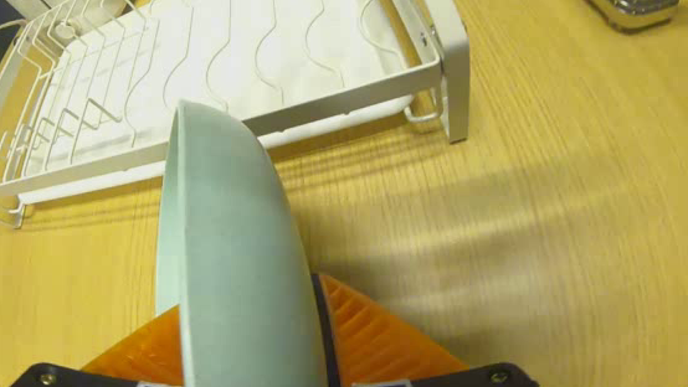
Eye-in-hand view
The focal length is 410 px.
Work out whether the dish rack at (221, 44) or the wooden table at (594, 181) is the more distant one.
dish rack
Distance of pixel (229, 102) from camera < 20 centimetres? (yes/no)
no
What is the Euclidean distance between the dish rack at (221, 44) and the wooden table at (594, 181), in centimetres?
30.8
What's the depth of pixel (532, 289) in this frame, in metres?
0.185
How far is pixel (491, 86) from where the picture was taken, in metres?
0.244
